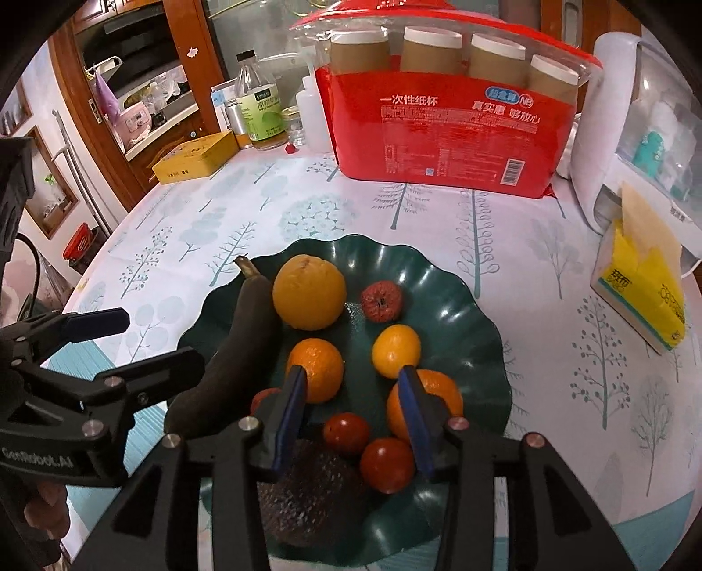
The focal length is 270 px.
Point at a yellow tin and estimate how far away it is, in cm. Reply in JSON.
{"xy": [197, 156], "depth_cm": 36.3}
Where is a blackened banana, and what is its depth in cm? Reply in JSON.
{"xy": [246, 337], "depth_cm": 17.6}
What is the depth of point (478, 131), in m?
0.21
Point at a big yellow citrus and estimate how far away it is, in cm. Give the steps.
Location: (309, 292)
Endpoints: (299, 329), (318, 257)
Size in the image = √((318 − 299)² + (329 − 257)²) = 74 px
True size ≈ 5.0 cm
Distance from the camera = focal length × true size / size in the image = 270 × 5.0 / 74 = 18.2 cm
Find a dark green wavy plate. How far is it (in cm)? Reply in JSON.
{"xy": [457, 283], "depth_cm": 18.6}
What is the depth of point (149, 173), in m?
0.92
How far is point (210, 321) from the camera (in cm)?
19.8
